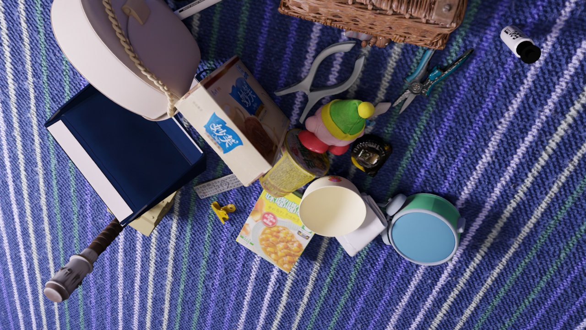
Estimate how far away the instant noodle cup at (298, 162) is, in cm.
75.7
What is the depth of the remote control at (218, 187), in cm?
85.6
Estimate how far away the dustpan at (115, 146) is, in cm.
72.5
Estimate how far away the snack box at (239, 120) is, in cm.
65.9
